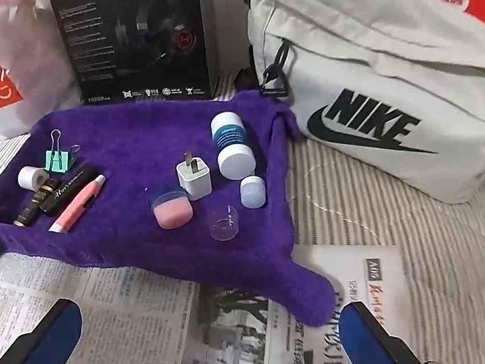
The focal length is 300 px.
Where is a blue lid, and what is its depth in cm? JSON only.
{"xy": [164, 194], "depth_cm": 27.5}
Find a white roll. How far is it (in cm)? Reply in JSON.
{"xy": [30, 177], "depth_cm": 31.0}
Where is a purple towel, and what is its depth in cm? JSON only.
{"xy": [137, 143], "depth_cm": 36.1}
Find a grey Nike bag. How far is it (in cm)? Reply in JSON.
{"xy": [391, 77], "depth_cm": 22.6}
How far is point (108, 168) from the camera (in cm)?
33.9
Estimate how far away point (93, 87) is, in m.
0.415
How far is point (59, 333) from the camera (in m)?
0.087
